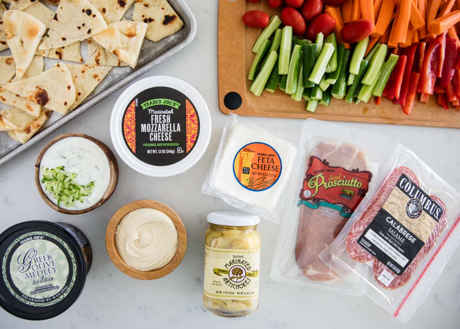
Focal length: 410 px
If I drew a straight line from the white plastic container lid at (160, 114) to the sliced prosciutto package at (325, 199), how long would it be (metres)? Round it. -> I get 0.23 m.
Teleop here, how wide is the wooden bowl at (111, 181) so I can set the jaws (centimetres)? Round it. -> It measures about 10 cm.
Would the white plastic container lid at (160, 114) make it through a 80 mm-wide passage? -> No
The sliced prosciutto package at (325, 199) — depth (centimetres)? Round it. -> It's roughly 51 cm from the lens.
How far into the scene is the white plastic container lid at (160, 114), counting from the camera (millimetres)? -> The white plastic container lid at (160, 114) sits about 479 mm away.
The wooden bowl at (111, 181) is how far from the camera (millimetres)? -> That's 476 mm.
